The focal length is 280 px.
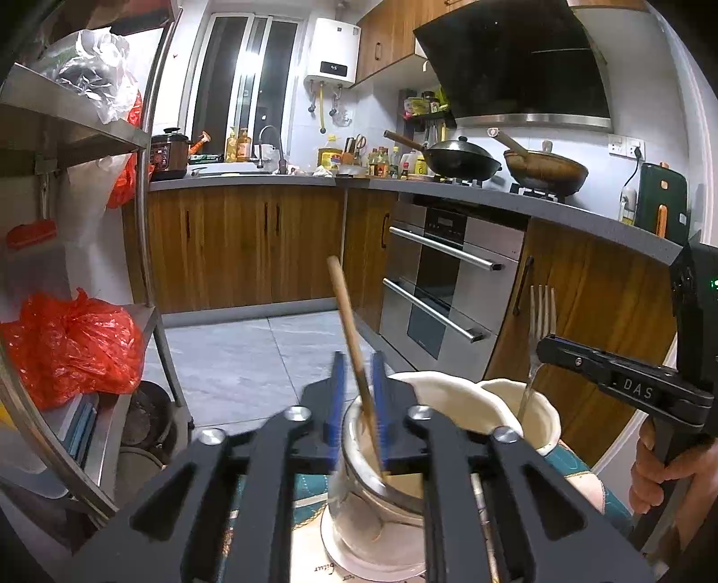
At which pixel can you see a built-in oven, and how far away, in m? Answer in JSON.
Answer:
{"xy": [449, 278], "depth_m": 0.835}

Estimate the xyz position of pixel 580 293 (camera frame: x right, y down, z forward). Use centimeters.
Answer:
(48.1, -0.3, 44.8)

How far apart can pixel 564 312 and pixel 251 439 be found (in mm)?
650

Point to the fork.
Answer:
(542, 310)

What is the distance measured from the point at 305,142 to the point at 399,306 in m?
1.383

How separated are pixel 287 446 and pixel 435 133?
1764 millimetres

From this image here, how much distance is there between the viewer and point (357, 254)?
55.20 inches

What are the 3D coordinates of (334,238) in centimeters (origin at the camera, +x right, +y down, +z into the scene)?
(-12.2, -31.3, 152.3)

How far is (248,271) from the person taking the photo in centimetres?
138.0

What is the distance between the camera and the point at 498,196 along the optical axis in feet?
1.946

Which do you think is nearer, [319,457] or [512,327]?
[319,457]

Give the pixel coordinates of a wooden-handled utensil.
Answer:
[346, 310]

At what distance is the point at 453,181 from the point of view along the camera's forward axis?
1.091m

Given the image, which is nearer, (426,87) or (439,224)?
(439,224)

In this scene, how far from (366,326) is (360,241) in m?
0.427

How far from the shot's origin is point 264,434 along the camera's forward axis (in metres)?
0.065

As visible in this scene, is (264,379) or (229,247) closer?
(264,379)

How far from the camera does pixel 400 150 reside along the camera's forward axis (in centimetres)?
162.6

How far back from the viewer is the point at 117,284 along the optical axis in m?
0.937

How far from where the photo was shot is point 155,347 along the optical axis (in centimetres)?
111.7
